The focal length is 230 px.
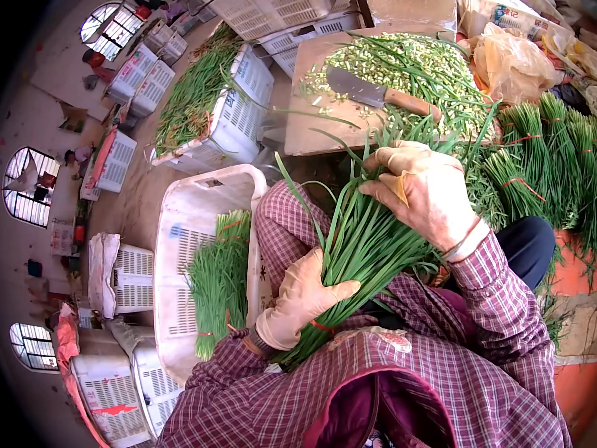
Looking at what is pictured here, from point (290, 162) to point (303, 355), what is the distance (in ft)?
2.539

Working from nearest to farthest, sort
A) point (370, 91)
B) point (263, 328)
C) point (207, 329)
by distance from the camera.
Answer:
point (263, 328) < point (370, 91) < point (207, 329)

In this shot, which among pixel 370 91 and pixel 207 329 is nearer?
pixel 370 91

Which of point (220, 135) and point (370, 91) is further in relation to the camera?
point (220, 135)

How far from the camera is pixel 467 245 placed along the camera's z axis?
16.3 cm

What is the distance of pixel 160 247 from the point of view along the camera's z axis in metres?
0.691

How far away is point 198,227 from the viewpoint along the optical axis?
2.750ft

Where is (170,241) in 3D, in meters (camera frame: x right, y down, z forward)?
(-0.462, 0.061, 0.734)

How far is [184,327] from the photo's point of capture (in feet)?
2.394

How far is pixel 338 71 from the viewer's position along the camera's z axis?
444 millimetres

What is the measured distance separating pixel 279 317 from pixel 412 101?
415 mm

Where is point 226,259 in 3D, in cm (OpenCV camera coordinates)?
(-24.4, 11.9, 74.6)

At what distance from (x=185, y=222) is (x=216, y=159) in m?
0.281

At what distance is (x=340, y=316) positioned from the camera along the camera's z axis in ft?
1.027

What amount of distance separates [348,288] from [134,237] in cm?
185.9

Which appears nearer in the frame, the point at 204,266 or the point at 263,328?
the point at 263,328

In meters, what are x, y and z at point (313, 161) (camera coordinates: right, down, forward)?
(0.054, -0.242, 0.874)

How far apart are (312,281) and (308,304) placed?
0.030 metres

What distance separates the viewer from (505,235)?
0.272 m

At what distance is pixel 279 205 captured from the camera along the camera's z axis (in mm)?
441

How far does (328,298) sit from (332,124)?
334 millimetres

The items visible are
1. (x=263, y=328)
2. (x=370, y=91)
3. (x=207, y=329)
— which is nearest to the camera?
(x=263, y=328)

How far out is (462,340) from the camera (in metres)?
0.269
